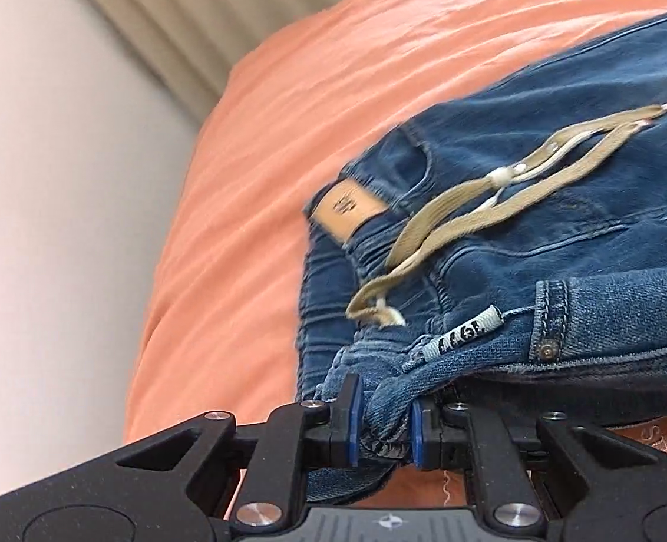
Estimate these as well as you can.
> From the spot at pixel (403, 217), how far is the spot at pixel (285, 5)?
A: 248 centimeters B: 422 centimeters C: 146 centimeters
C
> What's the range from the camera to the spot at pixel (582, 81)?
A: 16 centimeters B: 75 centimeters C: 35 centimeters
C
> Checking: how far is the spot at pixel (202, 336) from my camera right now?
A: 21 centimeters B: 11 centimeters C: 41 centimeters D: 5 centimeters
C
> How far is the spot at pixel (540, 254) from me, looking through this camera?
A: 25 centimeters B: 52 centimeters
A
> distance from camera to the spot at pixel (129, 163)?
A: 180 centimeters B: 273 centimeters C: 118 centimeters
C
